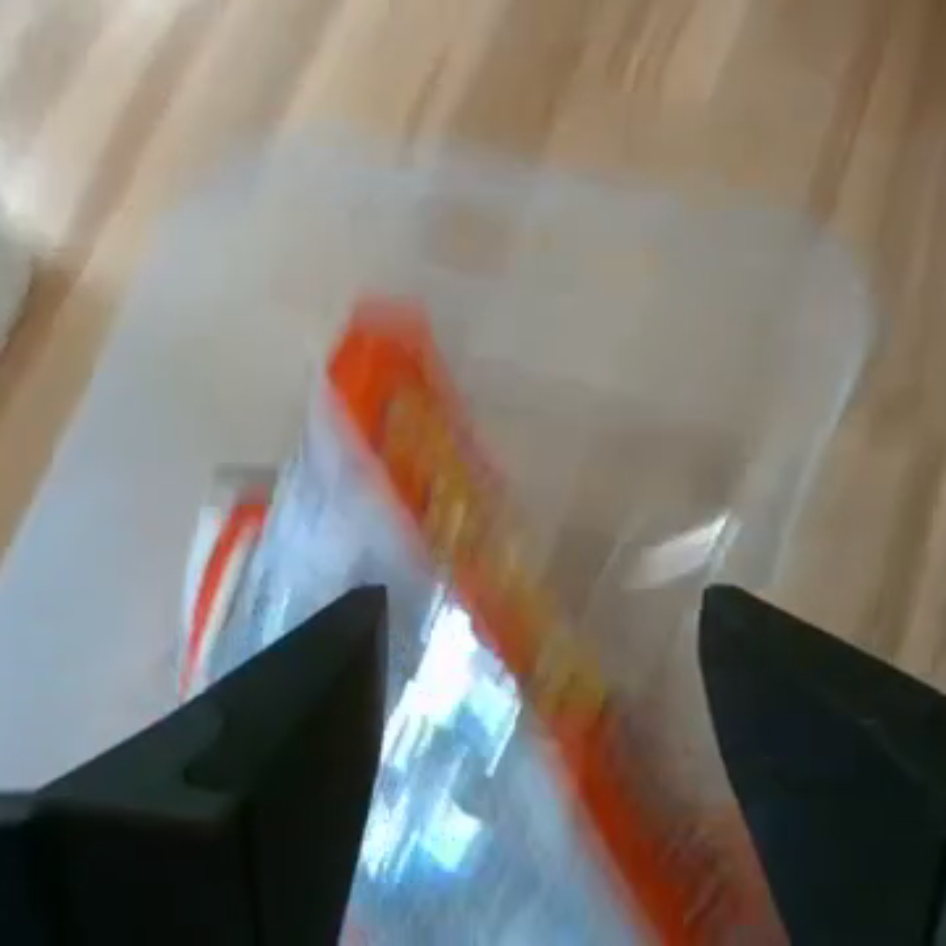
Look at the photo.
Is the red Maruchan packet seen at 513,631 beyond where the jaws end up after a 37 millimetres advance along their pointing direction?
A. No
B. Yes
A
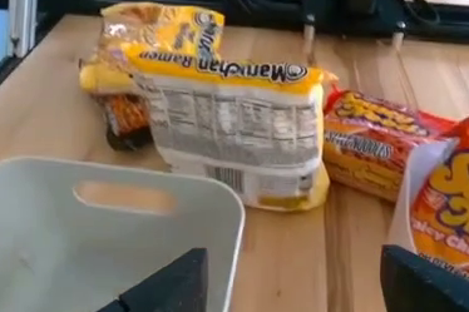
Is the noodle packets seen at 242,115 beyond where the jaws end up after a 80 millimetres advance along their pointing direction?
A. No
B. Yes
B
